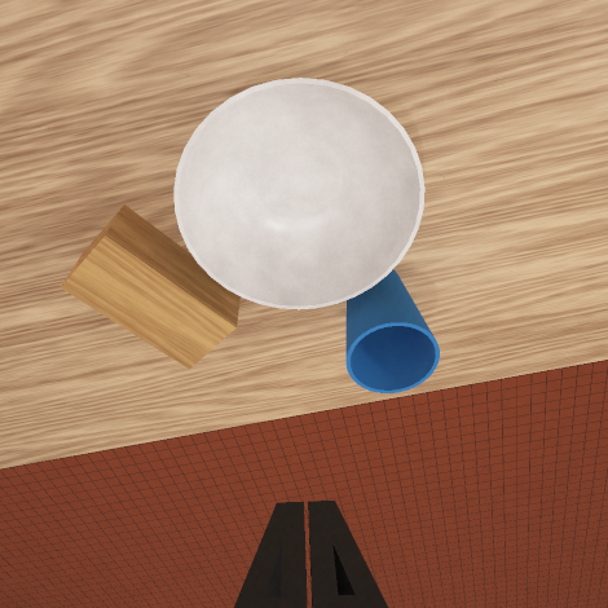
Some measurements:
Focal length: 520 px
distance from camera to the cup seen at (391, 347) (inches) = 16.4
3D dist the cup seen at (391, 347) to the bowl seen at (299, 193) (inches) = 5.6
the bowl seen at (299, 193) depth (inches) = 15.3
